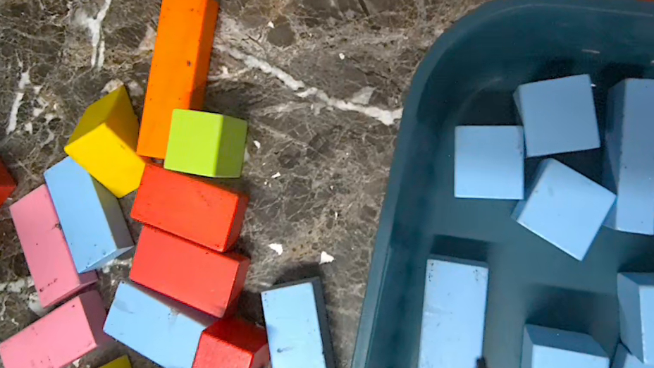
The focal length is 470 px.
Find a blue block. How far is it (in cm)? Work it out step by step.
Pixel: (294, 304)
Opposite edges: (270, 355), (329, 346)
Apparent size = sqrt((329 - 270)**2 + (355 - 346)**2) = 60 px
Real size ~ 3.1 cm
Depth = focal length * real size / apparent size = 470 * 3.1 / 60 = 24.3 cm
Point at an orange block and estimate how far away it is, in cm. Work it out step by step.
Pixel: (177, 78)
Opposite edges: (149, 71), (205, 81)
Apparent size = sqrt((205 - 149)**2 + (81 - 71)**2) = 57 px
Real size ~ 3.2 cm
Depth = focal length * real size / apparent size = 470 * 3.2 / 57 = 26.4 cm
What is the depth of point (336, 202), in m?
0.255
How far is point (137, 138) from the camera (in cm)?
26.8
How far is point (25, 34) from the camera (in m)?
0.307
